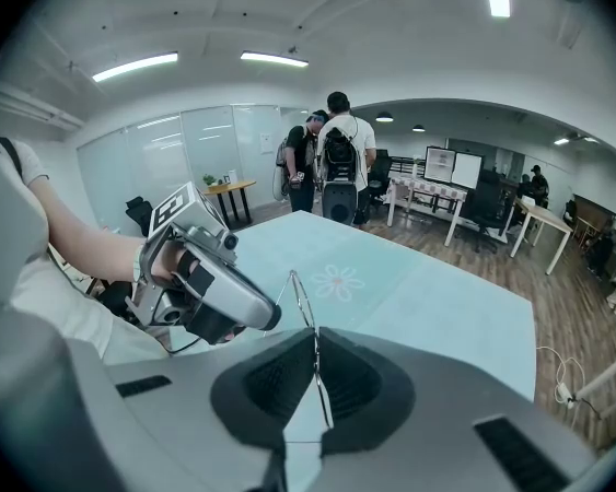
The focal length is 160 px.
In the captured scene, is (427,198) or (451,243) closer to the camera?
(451,243)

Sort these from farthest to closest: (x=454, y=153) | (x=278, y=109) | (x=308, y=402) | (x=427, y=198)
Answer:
(x=278, y=109) > (x=427, y=198) > (x=454, y=153) > (x=308, y=402)

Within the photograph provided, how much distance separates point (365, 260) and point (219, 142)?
3669 mm

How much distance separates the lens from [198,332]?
131 mm

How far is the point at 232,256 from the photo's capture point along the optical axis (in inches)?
8.16

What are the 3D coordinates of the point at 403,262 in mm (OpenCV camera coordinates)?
(323, 57, 510)

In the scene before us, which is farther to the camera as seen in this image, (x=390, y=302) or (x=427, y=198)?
(x=427, y=198)

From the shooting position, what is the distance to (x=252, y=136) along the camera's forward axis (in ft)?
10.200

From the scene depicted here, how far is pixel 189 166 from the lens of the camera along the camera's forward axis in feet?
8.679

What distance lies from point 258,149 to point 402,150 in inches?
165.32

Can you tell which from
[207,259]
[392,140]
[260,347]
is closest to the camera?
[260,347]

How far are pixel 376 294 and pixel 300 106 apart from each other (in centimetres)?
472.2

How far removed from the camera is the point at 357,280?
466mm

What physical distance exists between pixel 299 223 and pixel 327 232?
17.9 cm

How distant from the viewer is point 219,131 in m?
2.716

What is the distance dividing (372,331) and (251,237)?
63.7 centimetres

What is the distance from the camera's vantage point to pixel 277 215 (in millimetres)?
3093

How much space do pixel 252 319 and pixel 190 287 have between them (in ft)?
0.190

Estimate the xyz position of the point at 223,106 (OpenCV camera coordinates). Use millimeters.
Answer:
(-1705, -2780, 2546)

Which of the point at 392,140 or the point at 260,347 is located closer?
the point at 260,347

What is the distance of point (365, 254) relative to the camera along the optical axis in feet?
1.880

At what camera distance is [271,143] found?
3408mm

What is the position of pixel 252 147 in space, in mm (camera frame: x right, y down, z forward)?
(-1217, -2136, 3198)
